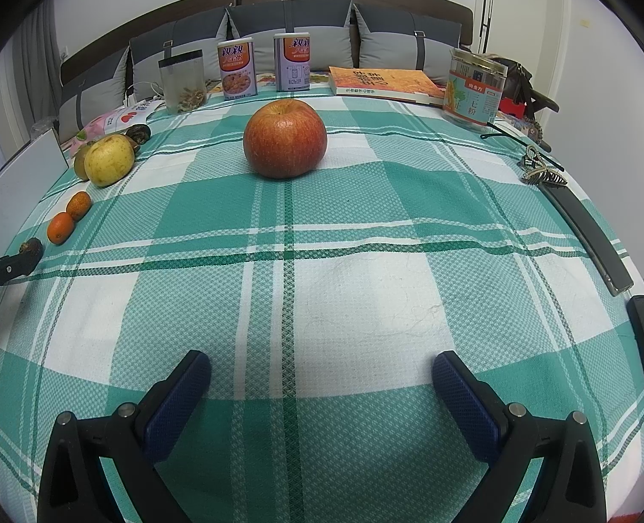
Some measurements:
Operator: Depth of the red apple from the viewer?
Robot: 16.9 cm
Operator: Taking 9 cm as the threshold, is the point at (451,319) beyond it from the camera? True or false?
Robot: True
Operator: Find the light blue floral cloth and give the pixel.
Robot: No light blue floral cloth in view
